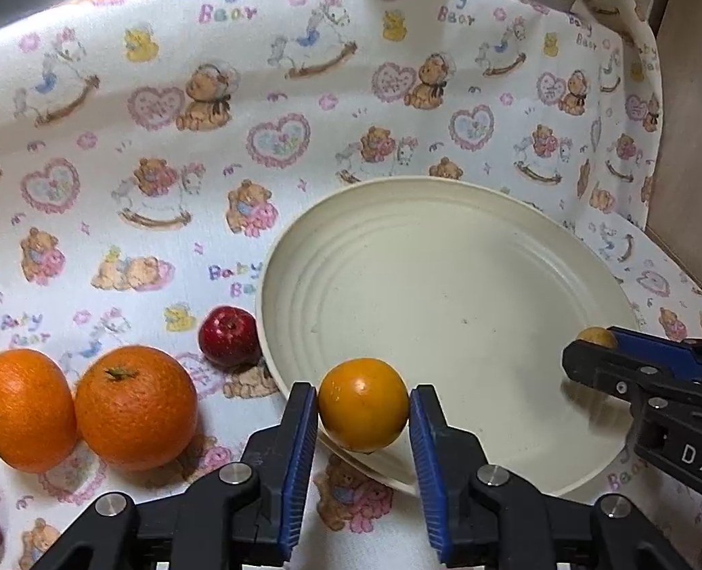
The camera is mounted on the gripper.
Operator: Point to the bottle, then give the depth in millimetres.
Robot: Not in frame.
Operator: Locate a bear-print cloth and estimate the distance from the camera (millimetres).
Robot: column 144, row 122, 180 mm
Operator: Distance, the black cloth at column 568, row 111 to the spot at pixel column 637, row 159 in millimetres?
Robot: Black cloth not found.
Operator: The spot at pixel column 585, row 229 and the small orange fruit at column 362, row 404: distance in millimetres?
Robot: 304 mm.
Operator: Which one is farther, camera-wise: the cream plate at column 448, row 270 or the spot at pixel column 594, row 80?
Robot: The spot at pixel column 594, row 80.
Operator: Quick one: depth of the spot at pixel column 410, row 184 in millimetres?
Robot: 249 mm.
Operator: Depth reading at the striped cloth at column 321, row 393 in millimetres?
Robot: Not in the image.
